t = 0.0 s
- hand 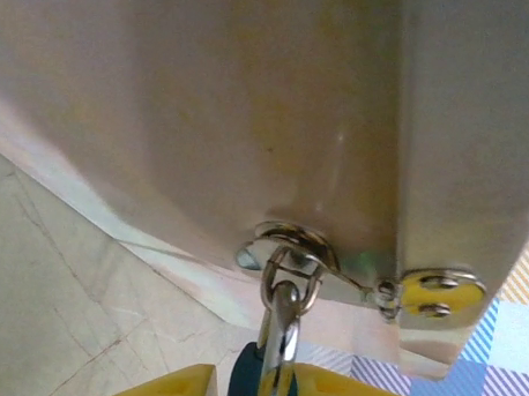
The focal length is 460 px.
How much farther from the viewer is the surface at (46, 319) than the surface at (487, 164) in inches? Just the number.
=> 2.0
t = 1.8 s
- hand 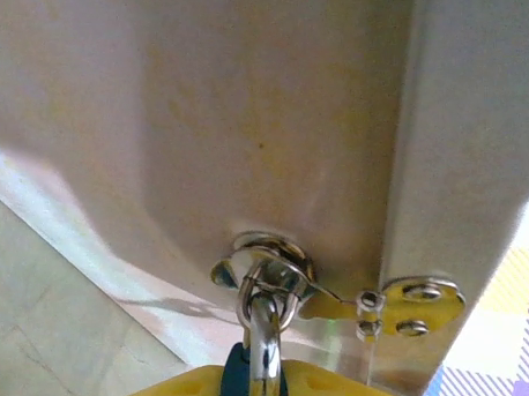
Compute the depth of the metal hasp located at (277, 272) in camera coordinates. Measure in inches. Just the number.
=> 2.8
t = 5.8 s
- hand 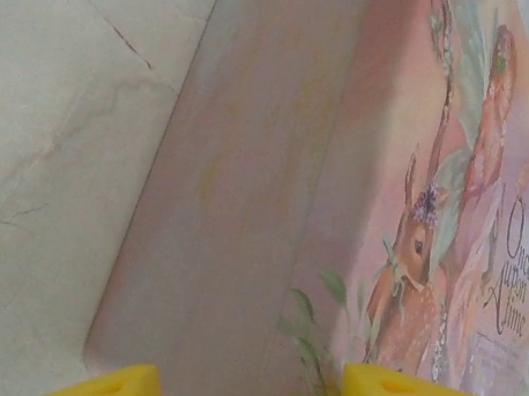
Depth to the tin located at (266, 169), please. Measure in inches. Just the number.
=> 4.8
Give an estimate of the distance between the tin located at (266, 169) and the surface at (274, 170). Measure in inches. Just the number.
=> 0.1
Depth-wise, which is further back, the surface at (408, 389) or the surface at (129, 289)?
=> surface at (129, 289)
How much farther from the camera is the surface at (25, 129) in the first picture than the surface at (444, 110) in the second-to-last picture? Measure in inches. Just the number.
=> 1.0
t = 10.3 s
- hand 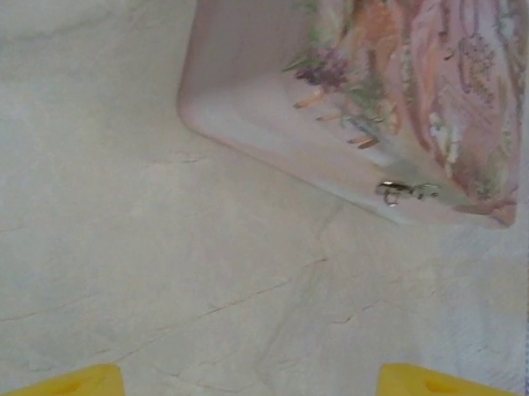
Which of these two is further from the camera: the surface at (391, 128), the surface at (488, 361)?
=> surface at (488, 361)
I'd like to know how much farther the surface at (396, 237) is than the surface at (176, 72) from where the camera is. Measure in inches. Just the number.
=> 6.1
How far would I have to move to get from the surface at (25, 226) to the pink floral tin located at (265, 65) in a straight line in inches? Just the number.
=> 4.5
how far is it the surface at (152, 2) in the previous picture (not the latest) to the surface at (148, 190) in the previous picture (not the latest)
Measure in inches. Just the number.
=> 2.5
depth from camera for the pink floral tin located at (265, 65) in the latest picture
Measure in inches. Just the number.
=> 7.0
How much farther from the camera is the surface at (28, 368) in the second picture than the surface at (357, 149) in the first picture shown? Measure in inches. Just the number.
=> 1.8
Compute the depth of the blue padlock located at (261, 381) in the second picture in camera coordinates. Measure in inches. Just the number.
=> 2.6
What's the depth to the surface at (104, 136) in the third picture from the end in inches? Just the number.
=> 2.4
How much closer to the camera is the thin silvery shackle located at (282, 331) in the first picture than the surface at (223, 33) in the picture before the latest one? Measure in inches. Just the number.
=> 3.6
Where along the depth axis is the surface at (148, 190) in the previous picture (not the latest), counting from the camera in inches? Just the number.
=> 5.9
